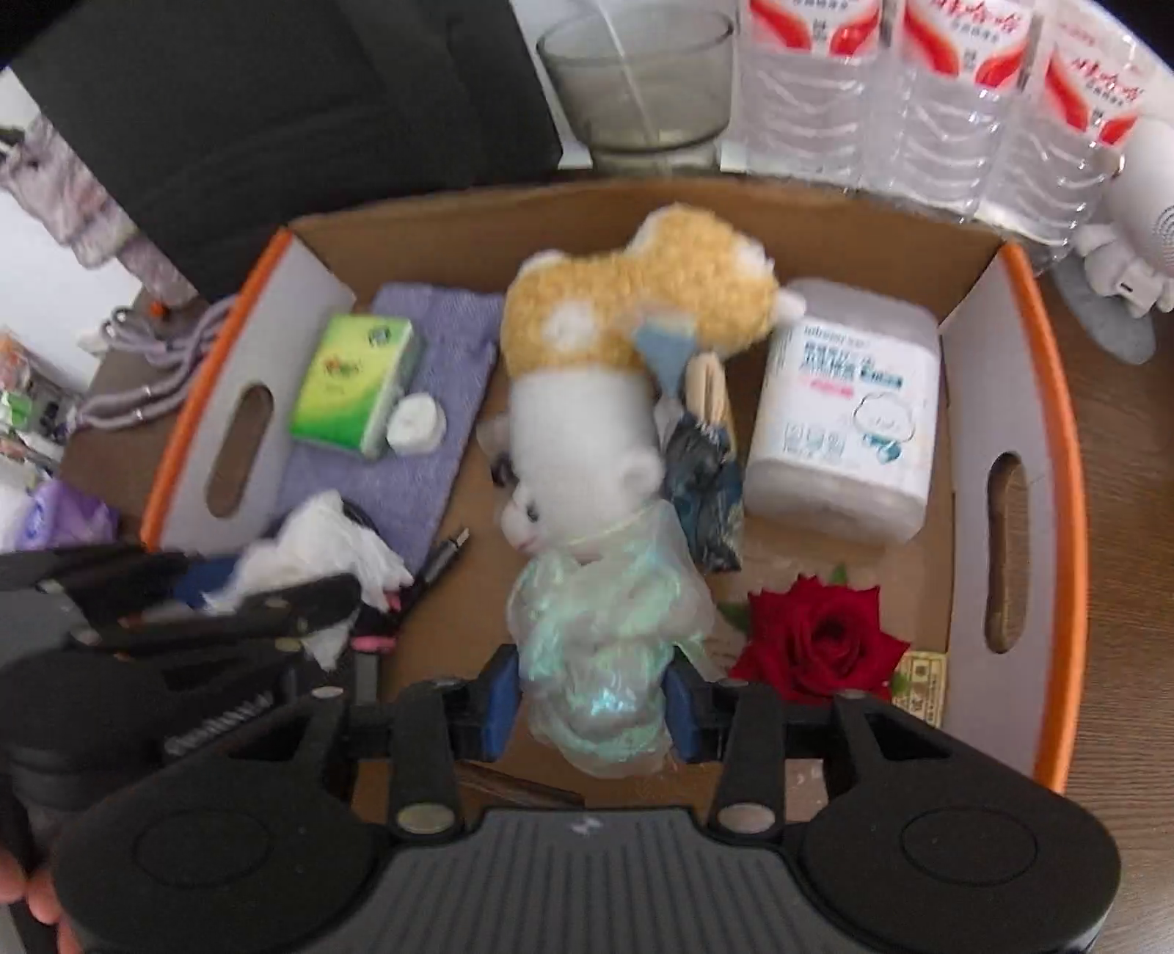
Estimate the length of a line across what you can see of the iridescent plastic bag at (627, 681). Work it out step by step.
Real span: about 5.4 cm
Opposite edges: (578, 563), (662, 762)
Span in pixels = sqrt((662 - 578)^2 + (762 - 563)^2) = 216 px
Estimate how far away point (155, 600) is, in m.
0.143
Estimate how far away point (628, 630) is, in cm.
12.3
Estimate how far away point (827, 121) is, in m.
0.165
